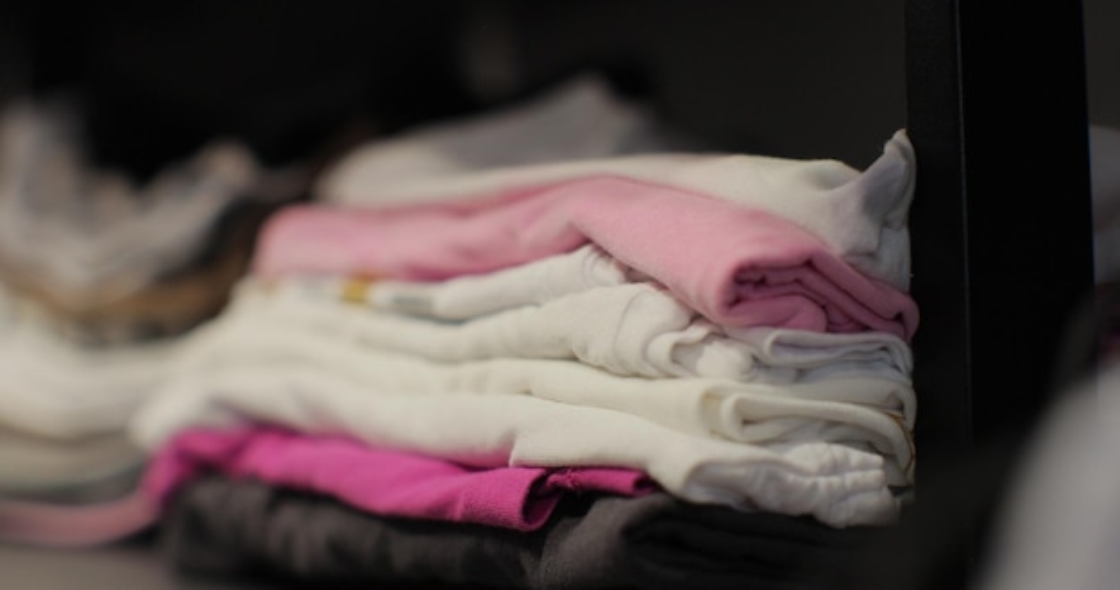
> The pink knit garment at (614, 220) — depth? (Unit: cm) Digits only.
99.4
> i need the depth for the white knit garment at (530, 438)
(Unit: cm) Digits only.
98.2
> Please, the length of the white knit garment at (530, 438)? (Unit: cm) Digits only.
29.2
